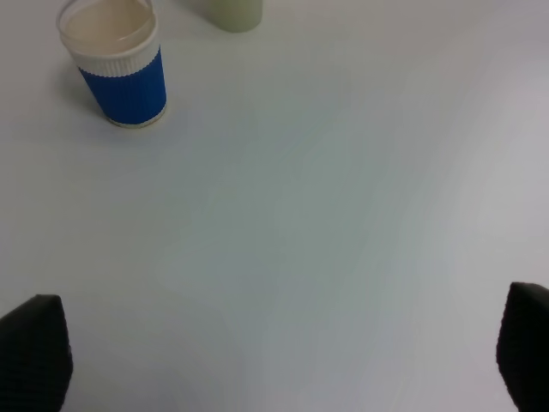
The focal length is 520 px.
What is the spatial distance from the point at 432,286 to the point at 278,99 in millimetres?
225

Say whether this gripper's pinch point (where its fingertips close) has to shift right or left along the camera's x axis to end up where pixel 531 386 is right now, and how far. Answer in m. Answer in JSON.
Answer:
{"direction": "right", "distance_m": 0.051}

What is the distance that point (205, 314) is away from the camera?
356 mm

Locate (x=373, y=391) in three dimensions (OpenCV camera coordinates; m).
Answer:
(0.063, 0.113, 0.323)

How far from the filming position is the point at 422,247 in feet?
1.266

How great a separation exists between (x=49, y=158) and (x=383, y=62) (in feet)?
1.071

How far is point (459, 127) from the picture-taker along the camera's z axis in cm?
46.1

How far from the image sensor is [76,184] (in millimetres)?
428

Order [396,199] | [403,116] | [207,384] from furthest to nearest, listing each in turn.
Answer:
[403,116], [396,199], [207,384]

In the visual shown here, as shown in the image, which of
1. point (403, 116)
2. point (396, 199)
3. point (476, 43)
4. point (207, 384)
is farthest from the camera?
point (476, 43)

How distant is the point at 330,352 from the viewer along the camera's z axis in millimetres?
339

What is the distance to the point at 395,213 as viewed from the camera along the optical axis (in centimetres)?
40.5

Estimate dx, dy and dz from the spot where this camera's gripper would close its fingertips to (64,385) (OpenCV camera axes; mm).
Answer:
(-51, 8, -4)

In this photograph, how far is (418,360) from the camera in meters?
0.335

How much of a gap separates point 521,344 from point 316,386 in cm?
22.8

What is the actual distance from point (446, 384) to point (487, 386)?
0.025 metres

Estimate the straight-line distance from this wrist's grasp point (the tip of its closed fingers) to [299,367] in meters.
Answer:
0.225

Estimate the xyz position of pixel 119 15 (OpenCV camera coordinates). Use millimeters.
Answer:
(-125, -158, 427)

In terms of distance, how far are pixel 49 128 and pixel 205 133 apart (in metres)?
0.141

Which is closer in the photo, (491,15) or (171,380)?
(171,380)

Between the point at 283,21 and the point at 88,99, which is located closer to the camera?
the point at 88,99

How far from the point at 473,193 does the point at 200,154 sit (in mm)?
228

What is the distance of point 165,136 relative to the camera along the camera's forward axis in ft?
1.510

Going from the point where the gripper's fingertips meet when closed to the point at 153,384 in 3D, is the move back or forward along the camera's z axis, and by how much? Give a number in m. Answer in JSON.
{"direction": "forward", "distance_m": 0.209}

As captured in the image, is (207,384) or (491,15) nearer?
(207,384)

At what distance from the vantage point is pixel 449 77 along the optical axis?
50.1 cm

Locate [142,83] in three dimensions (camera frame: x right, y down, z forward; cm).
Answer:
(-10.7, -10.4, 43.1)
